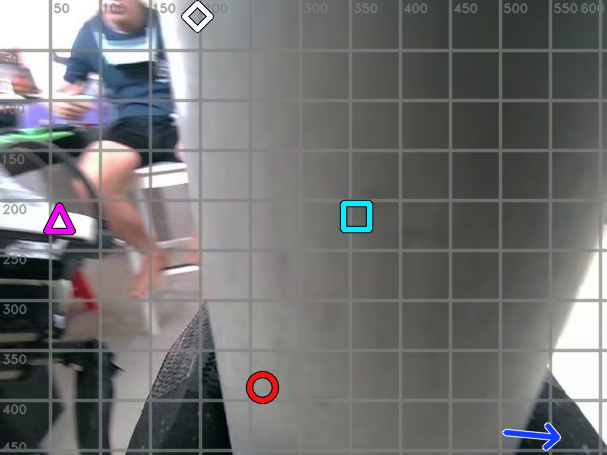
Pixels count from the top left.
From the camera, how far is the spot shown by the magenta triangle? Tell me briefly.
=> Somewhere near 17.8 cm.
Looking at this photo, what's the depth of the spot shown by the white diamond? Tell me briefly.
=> 4.4 cm or so.
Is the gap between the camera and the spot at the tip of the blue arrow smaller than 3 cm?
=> No
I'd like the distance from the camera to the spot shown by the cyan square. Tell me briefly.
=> Its depth is about 4.5 cm.
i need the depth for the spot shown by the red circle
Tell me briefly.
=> Maybe 5.9 cm.
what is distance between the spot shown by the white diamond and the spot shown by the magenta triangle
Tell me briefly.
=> About 16.9 cm, straight-line.
